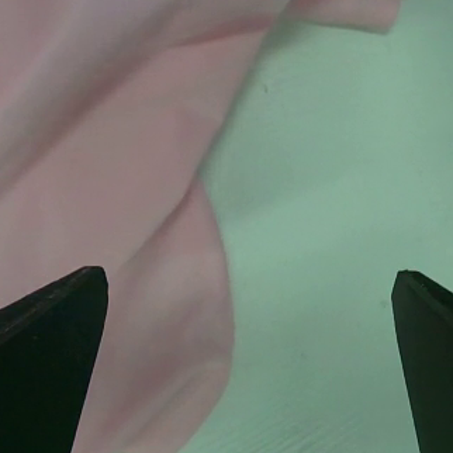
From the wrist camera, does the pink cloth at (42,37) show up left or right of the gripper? Left.
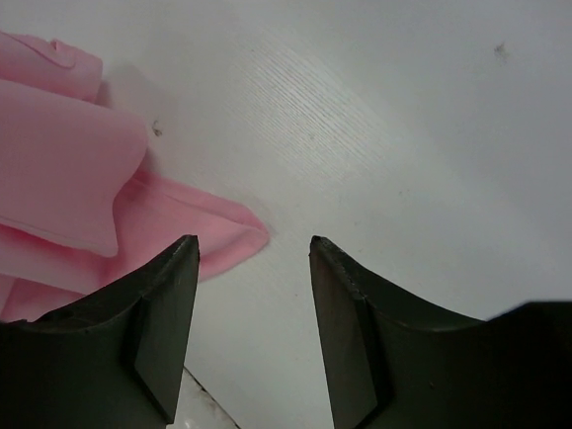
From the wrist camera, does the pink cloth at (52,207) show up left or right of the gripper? Left.
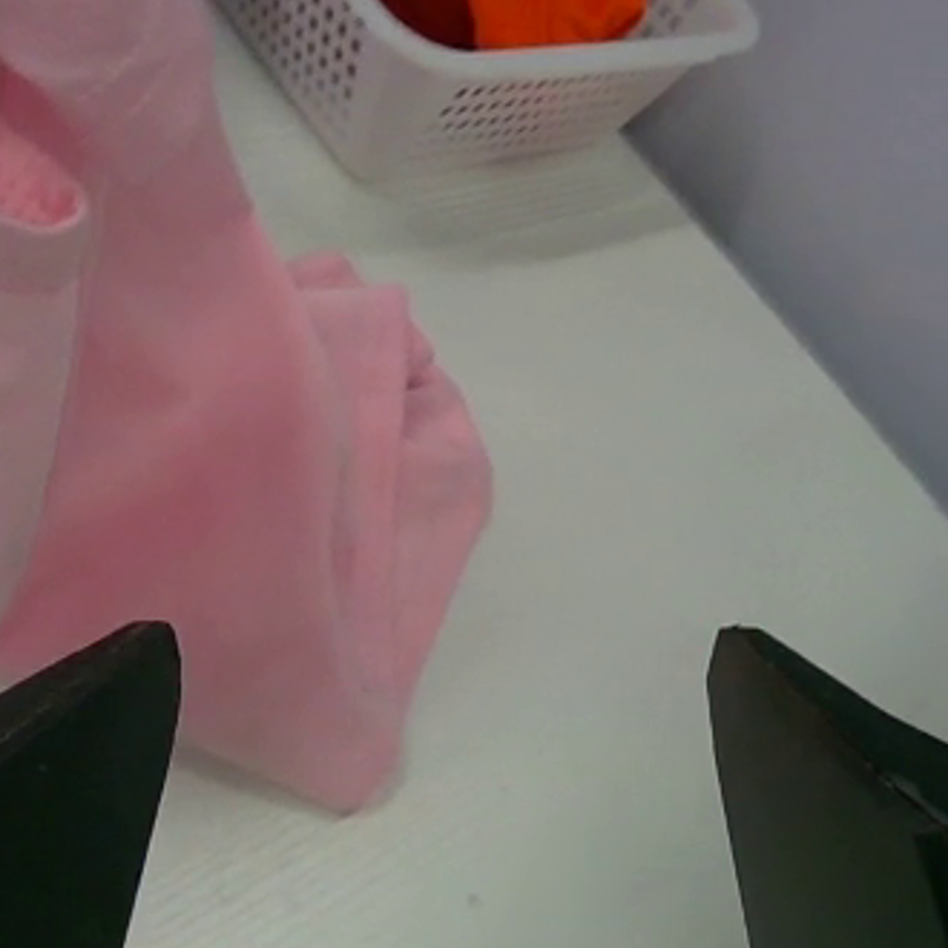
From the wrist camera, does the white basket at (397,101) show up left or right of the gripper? Left.
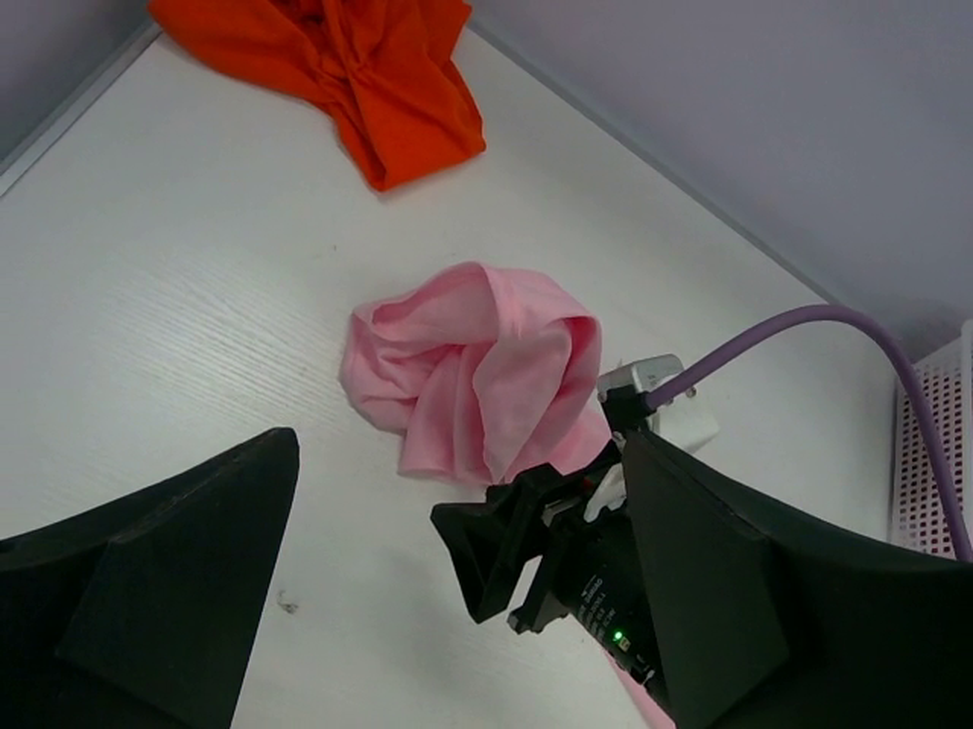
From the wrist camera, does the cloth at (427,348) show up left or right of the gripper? Left.
